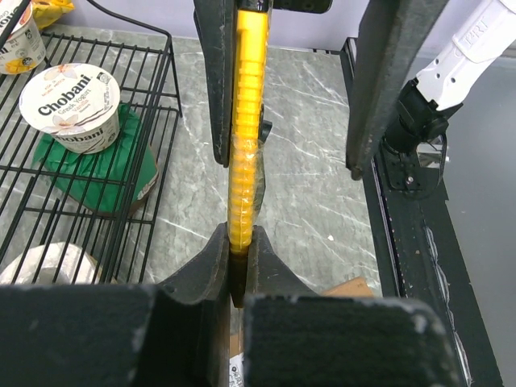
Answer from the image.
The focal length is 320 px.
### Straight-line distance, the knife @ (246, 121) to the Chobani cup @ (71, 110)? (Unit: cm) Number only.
29.1

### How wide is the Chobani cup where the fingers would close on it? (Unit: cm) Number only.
9.0

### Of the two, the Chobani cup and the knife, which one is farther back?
Chobani cup

